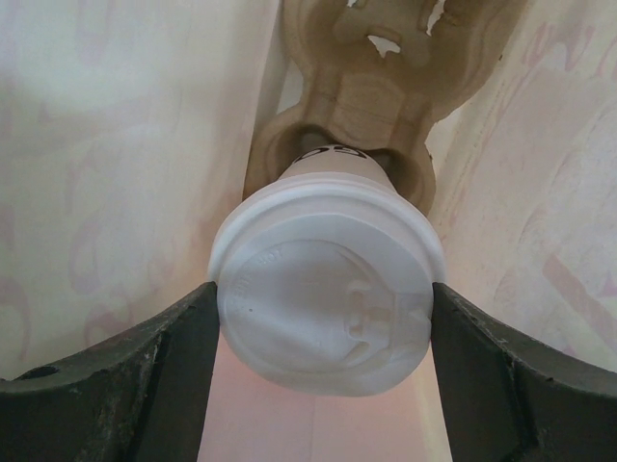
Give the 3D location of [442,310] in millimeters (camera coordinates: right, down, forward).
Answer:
(41, 24, 125)

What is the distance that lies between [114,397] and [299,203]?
72 millimetres

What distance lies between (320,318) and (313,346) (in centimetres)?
1.3

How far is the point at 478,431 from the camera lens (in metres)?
0.094

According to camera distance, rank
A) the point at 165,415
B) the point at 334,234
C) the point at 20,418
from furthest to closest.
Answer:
the point at 334,234, the point at 165,415, the point at 20,418

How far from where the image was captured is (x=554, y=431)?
0.202ft

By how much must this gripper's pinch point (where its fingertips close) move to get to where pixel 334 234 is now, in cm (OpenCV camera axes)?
(0.1, -2.0, -2.4)

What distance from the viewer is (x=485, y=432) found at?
0.090 meters

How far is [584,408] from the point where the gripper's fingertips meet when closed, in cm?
10.0

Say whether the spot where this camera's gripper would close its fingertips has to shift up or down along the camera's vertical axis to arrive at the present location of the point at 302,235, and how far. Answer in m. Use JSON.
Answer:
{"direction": "up", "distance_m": 0.020}

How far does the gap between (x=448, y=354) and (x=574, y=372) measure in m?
0.049

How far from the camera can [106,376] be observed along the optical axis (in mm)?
73

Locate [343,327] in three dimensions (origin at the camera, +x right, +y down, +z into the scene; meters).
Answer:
(0.012, 0.032, 0.135)

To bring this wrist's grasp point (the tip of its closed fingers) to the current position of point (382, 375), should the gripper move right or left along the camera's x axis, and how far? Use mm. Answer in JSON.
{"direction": "right", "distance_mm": 19}

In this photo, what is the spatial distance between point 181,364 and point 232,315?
3.4cm

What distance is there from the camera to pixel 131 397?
3.15 inches

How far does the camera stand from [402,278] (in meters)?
0.127

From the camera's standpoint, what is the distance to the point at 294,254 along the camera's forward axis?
0.128m

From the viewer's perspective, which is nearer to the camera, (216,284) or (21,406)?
(21,406)

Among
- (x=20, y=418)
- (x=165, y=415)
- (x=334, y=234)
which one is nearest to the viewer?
(x=20, y=418)

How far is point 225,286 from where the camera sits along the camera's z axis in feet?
0.444

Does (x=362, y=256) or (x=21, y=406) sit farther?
(x=362, y=256)

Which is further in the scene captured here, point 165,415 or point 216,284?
point 216,284

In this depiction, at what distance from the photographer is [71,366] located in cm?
8.1

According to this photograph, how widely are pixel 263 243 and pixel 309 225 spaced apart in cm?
1.6

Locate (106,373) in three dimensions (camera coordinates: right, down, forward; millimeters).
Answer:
(-35, 25, 74)
